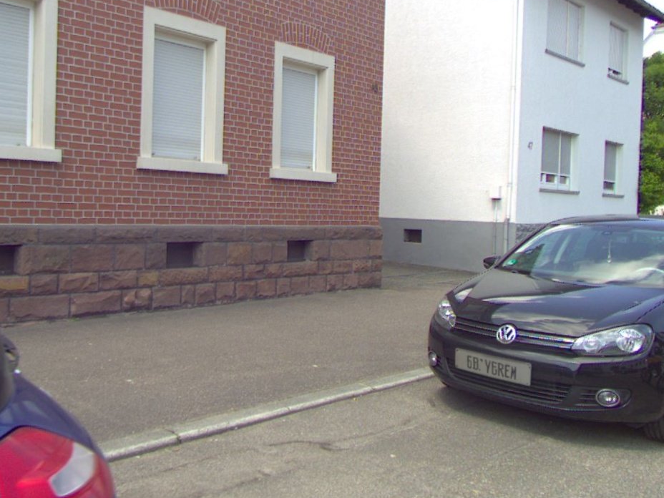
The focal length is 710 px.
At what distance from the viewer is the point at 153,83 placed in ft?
26.7

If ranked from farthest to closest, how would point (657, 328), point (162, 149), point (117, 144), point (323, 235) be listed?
point (323, 235) > point (162, 149) > point (117, 144) > point (657, 328)

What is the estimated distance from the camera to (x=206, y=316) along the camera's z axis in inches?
323

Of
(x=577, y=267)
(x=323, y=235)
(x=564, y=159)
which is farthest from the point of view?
(x=564, y=159)

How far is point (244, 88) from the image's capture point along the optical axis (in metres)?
9.37

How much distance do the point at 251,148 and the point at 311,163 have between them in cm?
151

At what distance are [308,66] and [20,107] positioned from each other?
4847 mm

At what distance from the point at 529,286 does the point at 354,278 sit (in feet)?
19.3

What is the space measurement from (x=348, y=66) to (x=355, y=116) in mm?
758

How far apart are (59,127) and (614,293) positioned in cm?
533

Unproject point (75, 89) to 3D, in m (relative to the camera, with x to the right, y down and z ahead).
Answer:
(-2.77, -1.67, 7.31)

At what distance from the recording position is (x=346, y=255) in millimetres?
11303

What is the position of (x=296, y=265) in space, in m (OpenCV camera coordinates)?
(-0.53, 0.24, 10.34)

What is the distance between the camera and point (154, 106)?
8.15 metres

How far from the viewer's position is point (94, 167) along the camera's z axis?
7.55 m

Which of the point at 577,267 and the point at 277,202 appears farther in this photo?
the point at 277,202

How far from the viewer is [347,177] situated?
37.1 feet

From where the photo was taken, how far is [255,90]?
9.58 metres

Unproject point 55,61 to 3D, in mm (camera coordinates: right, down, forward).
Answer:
(-2903, -1915, 7075)

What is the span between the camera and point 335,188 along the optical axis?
11.1 meters

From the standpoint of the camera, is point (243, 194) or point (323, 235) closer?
point (243, 194)

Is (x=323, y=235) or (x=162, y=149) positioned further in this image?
(x=323, y=235)

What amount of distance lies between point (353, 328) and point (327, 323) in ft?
1.09
